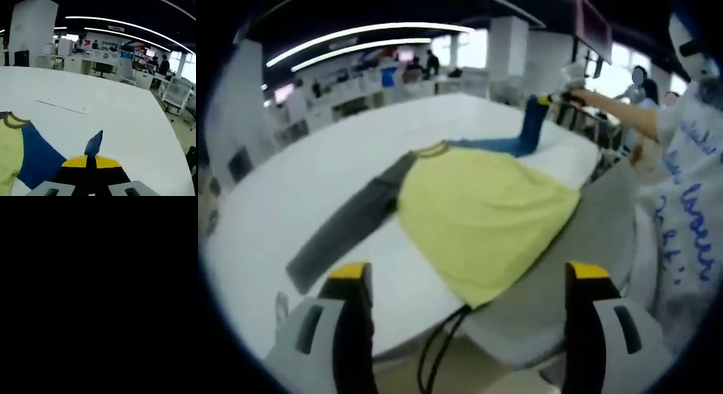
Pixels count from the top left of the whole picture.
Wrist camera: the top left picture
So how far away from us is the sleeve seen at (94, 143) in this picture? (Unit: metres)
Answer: 0.122m
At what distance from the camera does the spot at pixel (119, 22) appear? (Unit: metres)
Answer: 3.971m
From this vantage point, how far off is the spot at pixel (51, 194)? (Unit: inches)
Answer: 1.7in
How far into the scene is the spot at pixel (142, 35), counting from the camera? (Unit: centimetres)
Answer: 514.4cm
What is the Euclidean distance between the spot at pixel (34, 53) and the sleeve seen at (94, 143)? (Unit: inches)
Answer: 122.3in
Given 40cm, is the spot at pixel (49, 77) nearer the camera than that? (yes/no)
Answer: no
